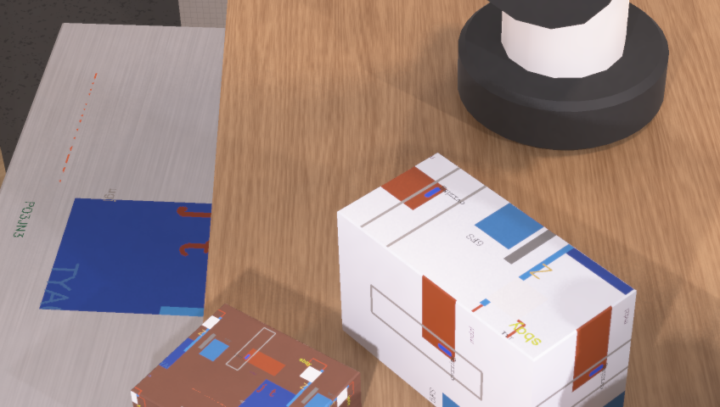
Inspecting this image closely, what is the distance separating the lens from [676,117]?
98.5cm

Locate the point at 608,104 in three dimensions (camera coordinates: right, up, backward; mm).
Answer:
(137, 55, -944)

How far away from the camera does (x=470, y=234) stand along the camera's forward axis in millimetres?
795

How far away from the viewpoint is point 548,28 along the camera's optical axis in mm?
919

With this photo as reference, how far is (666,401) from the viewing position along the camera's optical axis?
0.823 m

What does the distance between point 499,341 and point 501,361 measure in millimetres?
12

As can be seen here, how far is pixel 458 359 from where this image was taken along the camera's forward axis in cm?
78.4

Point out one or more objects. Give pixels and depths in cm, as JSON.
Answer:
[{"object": "box", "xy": [479, 297], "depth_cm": 76.4}]

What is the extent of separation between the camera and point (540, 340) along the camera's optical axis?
2.437 feet

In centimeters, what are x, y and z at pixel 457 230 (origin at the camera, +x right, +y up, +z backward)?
(4.5, -1.2, -79.7)

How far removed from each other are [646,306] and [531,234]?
0.109 m

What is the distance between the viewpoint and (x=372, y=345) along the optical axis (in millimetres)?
846

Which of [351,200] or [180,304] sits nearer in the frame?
[180,304]

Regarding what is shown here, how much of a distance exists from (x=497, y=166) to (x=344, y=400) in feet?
0.685

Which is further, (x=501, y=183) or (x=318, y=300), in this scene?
(x=501, y=183)

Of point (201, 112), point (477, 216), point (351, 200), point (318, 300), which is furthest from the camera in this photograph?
point (201, 112)

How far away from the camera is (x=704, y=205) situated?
3.043 feet

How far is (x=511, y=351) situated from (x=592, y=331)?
39 mm
